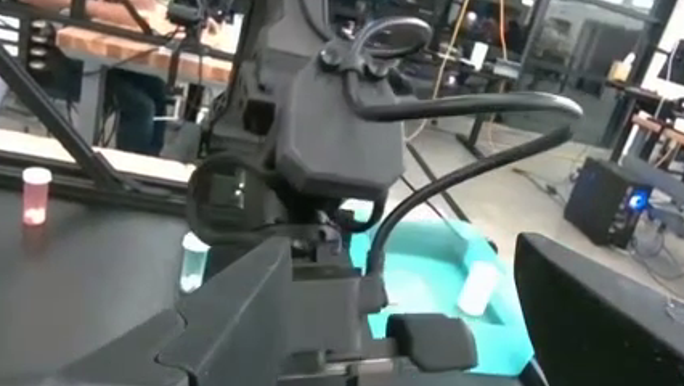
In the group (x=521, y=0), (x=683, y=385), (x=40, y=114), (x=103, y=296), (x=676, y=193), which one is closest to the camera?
(x=683, y=385)

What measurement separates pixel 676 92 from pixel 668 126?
0.46m

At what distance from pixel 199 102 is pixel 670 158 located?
312.5 centimetres

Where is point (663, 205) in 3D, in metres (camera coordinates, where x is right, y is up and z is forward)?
(2.148, -0.079, 3.367)

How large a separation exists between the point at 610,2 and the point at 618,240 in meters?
2.87

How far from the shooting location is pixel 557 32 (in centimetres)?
505.0

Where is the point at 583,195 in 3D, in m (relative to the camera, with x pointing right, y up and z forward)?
(1.659, -0.014, 3.498)

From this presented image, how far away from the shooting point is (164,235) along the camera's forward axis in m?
0.66

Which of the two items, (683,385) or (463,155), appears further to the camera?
(463,155)

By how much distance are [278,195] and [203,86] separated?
1.48m

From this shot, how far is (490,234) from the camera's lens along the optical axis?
308.3 centimetres

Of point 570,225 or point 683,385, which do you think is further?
point 570,225

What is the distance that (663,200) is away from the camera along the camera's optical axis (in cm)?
334.0

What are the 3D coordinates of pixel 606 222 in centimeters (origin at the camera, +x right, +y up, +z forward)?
(171.9, -19.1, 331.2)

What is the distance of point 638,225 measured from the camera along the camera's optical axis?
3497 mm

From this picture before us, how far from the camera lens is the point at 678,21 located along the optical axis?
497.5 cm

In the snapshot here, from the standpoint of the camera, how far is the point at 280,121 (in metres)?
0.24

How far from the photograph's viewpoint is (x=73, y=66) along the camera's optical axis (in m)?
1.70

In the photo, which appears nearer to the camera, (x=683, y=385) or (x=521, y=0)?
(x=683, y=385)

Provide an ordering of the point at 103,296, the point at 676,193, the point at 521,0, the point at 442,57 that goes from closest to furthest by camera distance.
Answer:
the point at 103,296, the point at 676,193, the point at 442,57, the point at 521,0

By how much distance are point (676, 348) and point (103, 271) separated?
59.0cm

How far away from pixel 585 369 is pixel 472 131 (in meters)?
5.04

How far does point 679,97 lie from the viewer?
3.43 meters
